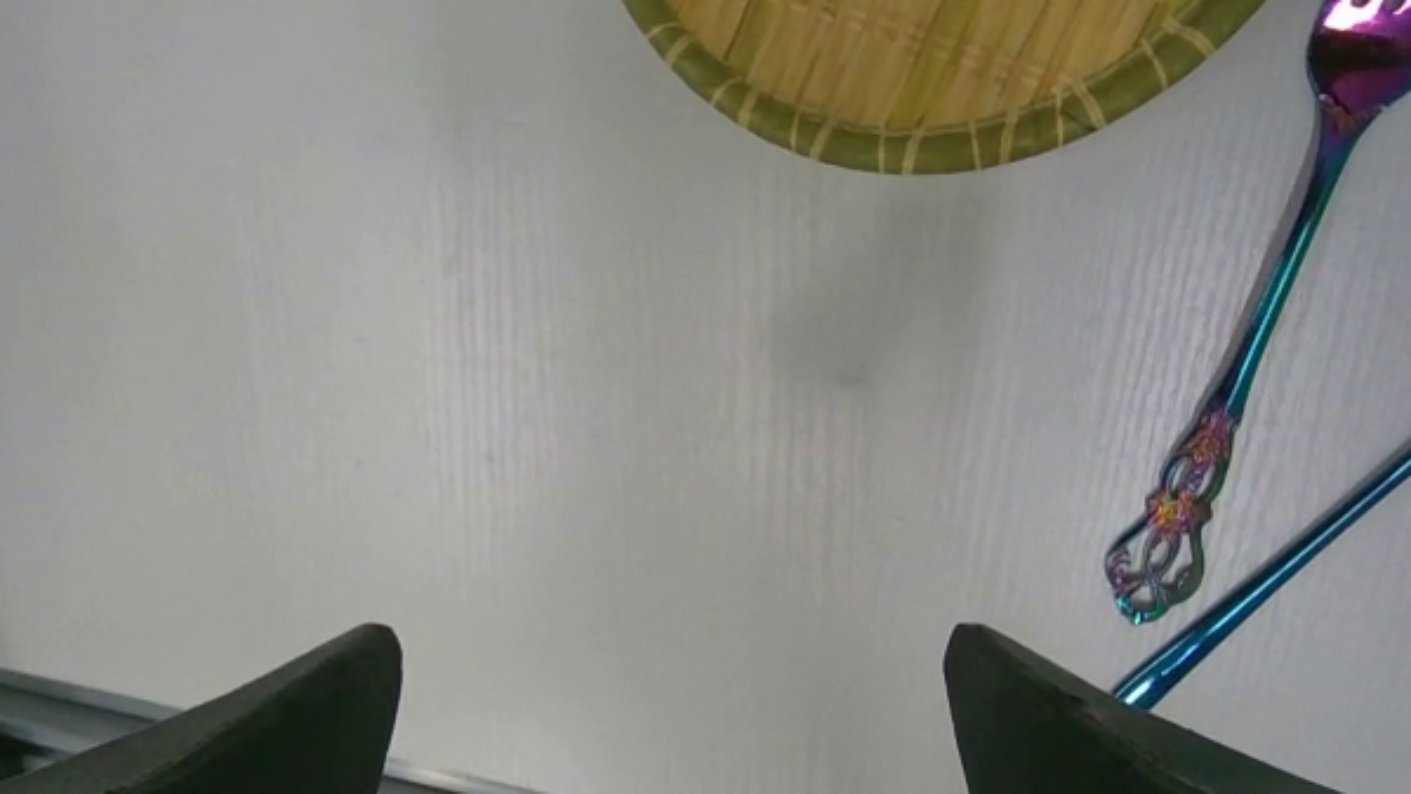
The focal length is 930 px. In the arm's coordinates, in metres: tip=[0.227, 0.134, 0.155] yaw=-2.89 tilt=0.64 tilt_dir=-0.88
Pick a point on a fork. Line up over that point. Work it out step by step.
Fork: pixel (1381, 22)
Where the gripper would land: (816, 447)
Error right in the image ≈ 0.124 m
Error up in the image ≈ 0.111 m
Image right, in the arm's axes = (cos(yaw), sin(yaw)) = (cos(-2.89), sin(-2.89)) = (-0.969, -0.249)
Image up, in the arm's axes = (-sin(yaw), cos(yaw)) = (0.249, -0.969)
Move = error right × image right + error up × image up = 0.124 × (-0.969, -0.249) + 0.111 × (0.249, -0.969) = (-0.093, -0.138) m
New position = tip + move = (0.227, 0.134) + (-0.093, -0.138) = (0.134, -0.004) m
Distance to move = √((-0.093)² + (-0.138)²) = 0.166 m
Already lined up (within 0.02 m)? 0.166 ≥ 0.02, so no
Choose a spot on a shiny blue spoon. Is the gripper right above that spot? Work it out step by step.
Shiny blue spoon: pixel (1145, 686)
Where the gripper would land: (816, 447)
Error right in the image ≈ 0.102 m
Error up in the image ≈ -0.065 m
Image right, in the arm's axes = (cos(yaw), sin(yaw)) = (cos(-2.89), sin(-2.89)) = (-0.969, -0.249)
Image up, in the arm's axes = (-sin(yaw), cos(yaw)) = (0.249, -0.969)
Move = error right × image right + error up × image up = 0.102 × (-0.969, -0.249) + (-0.065) × (0.249, -0.969) = (-0.115, 0.038) m
New position = tip + move = (0.227, 0.134) + (-0.115, 0.038) = (0.112, 0.172) m
Distance to move = √((-0.115)² + 0.038²) = 0.121 m
Lined up (within 0.02 m)? 0.121 ≥ 0.02, so no
